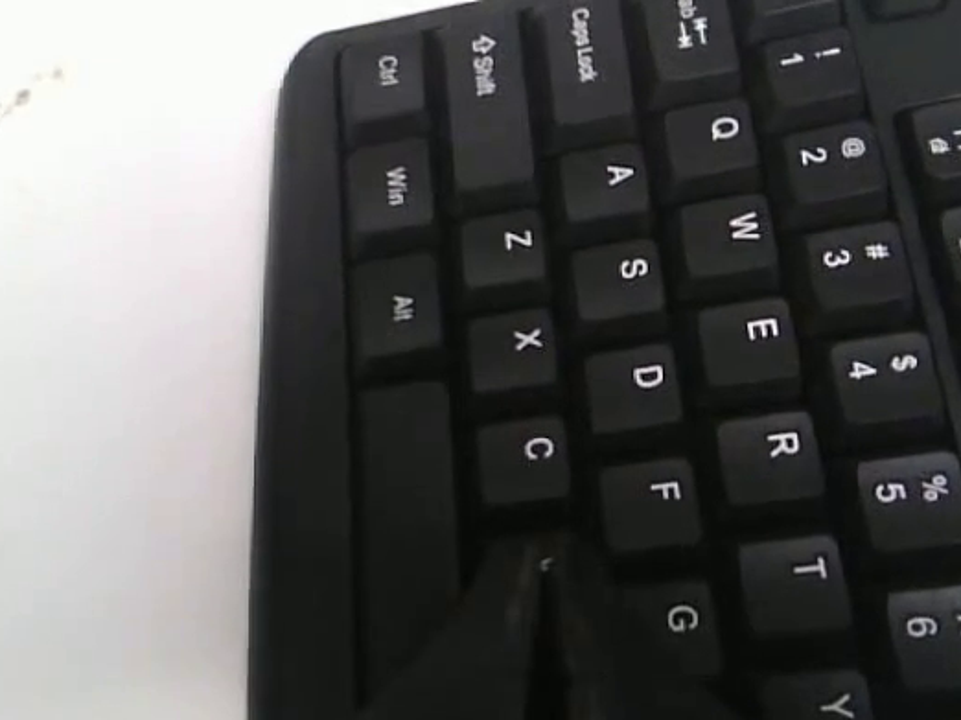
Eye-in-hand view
Projected onto the approach axis, the distance from the fingertips to the keyboard at (755, 352) comes to 38 mm.
Centering the tool tip on the keyboard at (755, 352) calls for a sideways translation of 35 mm to the right.
Viewed through the wrist-mounted camera, the keyboard at (755, 352) is displaced vertically from the gripper's boresight by 31 mm up.
